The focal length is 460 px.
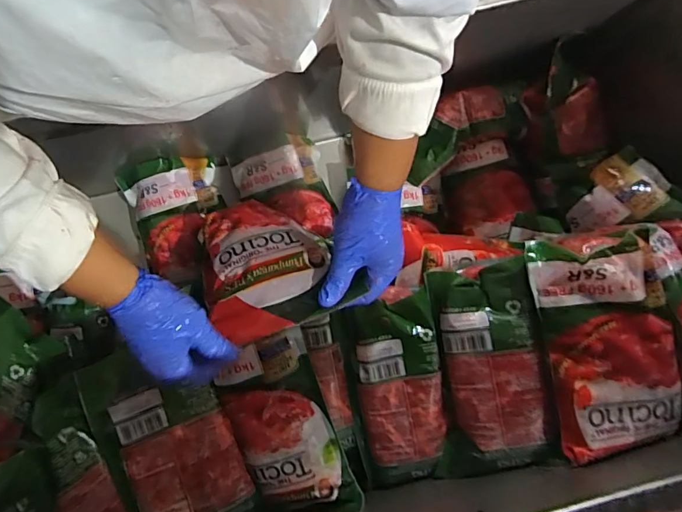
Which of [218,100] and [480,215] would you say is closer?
[218,100]

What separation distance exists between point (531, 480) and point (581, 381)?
113 millimetres

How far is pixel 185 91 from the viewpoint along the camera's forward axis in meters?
0.28

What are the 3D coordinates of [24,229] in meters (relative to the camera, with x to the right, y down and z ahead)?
(-0.215, -0.018, 0.284)

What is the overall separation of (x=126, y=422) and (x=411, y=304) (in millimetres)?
317

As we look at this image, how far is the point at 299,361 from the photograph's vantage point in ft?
1.57

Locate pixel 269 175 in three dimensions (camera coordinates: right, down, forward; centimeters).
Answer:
(-9.5, -10.5, 58.8)

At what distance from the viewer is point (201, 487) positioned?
448 millimetres

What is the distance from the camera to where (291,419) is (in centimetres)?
47.9

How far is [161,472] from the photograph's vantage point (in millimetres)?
442

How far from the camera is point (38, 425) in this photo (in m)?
0.41

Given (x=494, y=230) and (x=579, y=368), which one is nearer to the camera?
(x=579, y=368)

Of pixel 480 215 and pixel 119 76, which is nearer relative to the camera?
pixel 119 76

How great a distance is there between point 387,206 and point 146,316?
8.87 inches

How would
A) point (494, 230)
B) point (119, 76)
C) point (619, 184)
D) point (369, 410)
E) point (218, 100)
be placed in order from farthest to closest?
point (494, 230), point (619, 184), point (369, 410), point (218, 100), point (119, 76)

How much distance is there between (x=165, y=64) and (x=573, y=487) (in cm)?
50.3

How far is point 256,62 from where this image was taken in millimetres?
321

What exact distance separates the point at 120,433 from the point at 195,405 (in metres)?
0.08

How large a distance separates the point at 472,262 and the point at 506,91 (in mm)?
242

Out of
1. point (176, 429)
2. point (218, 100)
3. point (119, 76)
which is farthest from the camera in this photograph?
point (176, 429)

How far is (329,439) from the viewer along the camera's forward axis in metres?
0.50

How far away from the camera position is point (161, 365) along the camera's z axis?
375mm

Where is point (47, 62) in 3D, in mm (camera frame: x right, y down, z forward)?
(-143, -95, 205)
